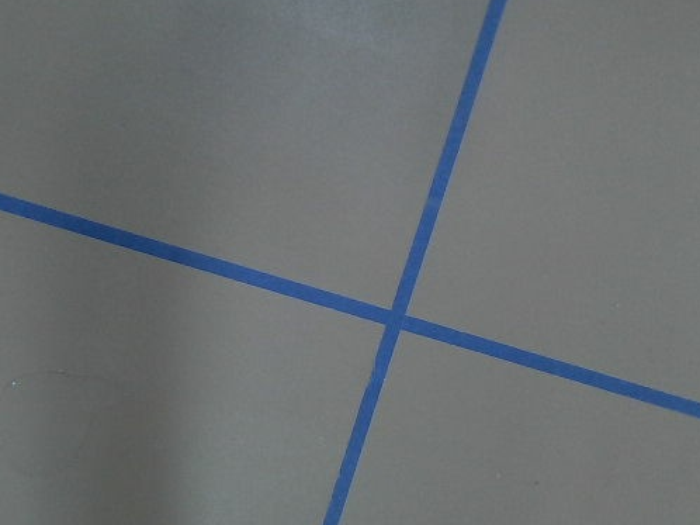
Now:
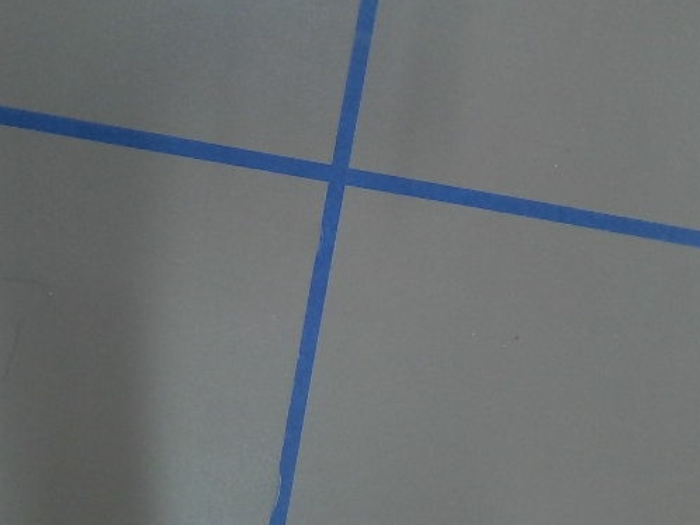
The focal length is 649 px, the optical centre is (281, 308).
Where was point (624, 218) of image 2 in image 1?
[647, 388]
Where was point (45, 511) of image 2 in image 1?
out of view
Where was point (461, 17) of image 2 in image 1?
[522, 195]
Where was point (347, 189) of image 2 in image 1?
[402, 333]
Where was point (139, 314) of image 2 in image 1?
[201, 421]
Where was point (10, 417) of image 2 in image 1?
[72, 499]
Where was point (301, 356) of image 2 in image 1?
[340, 476]
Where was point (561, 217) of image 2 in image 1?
[590, 380]
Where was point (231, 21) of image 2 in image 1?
[318, 176]
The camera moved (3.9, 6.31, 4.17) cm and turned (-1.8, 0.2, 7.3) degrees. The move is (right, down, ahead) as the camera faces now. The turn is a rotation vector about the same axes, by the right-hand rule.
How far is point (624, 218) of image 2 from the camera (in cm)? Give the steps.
Match in image 1: (647, 388)
Lens distortion: small
Corrected for the turn = (647, 388) rotated by (1.8, -0.2, -7.3) degrees = (649, 321)
Shift in y = 321 - 218 = 103 px
Pixels from centre = 321 - 308 = 13 px
Depth = (focal length × move down - pixels from centre × move ahead) / shift = (649 × 6.31 - 13 × 4.17) / 103 = (4095.19 - 54.21) / 103 = 4040.98 / 103 = 39.2 cm
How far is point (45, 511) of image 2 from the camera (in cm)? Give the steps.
Match in image 1: out of view, so can't triangulate
Estimated depth ≈ 39.0 cm
